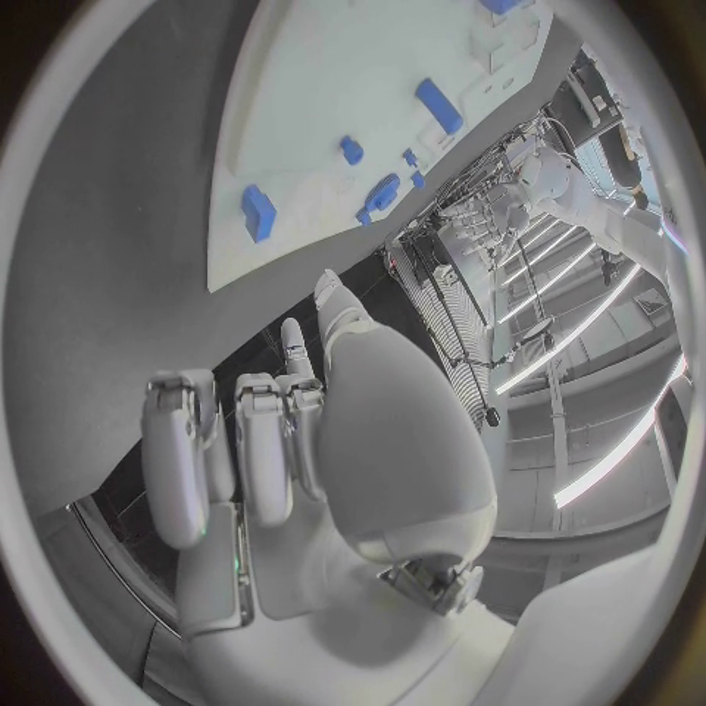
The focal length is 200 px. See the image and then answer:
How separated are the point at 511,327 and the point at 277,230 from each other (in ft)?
16.674

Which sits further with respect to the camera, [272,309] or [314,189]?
[272,309]

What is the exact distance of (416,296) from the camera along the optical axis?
1346 millimetres

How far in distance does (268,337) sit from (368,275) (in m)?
0.591

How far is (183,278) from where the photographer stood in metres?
0.129

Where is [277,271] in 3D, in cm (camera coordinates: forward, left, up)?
(27.1, 10.1, 9.6)

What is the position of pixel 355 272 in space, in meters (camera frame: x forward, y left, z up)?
(1.000, -0.046, 0.335)

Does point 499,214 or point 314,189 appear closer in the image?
point 314,189

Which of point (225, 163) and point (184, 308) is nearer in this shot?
point (225, 163)

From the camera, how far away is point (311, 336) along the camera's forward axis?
2.914ft

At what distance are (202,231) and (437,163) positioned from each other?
426mm

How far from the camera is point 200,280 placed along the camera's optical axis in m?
0.152

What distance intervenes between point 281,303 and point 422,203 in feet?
1.797

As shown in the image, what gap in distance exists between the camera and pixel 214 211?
0.102 metres

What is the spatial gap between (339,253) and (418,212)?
479mm

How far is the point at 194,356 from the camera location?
26.1 centimetres

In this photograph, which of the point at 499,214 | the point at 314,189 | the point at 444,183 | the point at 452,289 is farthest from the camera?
the point at 452,289

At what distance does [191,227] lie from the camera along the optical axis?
10.1cm

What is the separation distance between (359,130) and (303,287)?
0.360 meters

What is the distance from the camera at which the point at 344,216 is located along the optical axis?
264mm

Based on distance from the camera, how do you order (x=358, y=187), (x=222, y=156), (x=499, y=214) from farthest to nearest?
(x=499, y=214), (x=358, y=187), (x=222, y=156)

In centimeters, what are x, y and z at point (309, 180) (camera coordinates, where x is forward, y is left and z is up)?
(14.5, 3.2, 11.9)

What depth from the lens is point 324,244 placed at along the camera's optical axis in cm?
31.4
